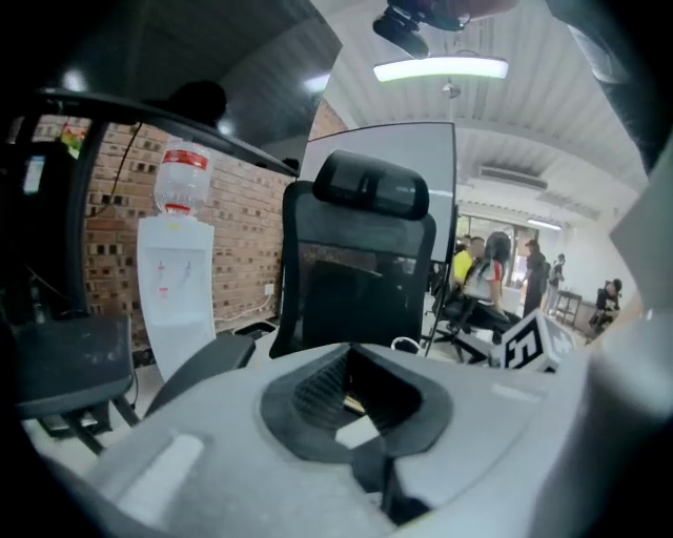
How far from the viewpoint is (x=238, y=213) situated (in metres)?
0.891

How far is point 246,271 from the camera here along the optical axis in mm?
1027

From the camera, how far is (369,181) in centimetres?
40.9

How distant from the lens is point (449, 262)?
0.710m

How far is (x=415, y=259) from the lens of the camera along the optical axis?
0.470 meters

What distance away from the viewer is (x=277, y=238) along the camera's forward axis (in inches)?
47.27

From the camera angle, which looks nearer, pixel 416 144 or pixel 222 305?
pixel 416 144

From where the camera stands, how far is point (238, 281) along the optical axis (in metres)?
0.981

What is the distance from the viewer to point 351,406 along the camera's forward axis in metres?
0.298

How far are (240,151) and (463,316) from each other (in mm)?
1596

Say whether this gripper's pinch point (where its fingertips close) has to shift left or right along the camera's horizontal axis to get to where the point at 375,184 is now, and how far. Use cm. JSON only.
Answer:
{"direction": "right", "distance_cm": 8.5}

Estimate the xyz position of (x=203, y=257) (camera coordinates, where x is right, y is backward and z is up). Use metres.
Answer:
(-0.538, -0.495, 0.039)

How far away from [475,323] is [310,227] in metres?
1.403

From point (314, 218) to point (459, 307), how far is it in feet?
4.459

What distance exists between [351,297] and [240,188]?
3.291 ft

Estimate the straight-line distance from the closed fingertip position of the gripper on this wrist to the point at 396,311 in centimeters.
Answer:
38.7

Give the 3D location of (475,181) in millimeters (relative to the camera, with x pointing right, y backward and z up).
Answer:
(2485, -2234, 1635)

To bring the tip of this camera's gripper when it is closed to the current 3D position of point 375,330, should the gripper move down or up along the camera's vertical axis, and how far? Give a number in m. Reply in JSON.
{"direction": "down", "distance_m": 0.131}

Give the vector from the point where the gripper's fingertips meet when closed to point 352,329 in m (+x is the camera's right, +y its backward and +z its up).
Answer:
(0.020, -0.325, -0.122)

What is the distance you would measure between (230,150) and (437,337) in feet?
6.135

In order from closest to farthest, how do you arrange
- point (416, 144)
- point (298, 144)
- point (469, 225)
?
point (298, 144), point (416, 144), point (469, 225)

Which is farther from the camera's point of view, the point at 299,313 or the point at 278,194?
the point at 278,194

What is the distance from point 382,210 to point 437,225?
465 mm

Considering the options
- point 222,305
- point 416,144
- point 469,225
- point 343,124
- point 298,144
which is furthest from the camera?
point 469,225

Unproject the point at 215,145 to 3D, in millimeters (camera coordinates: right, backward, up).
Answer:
(-273, -232, 262)

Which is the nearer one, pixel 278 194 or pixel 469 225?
pixel 278 194

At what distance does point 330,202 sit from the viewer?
0.417 metres
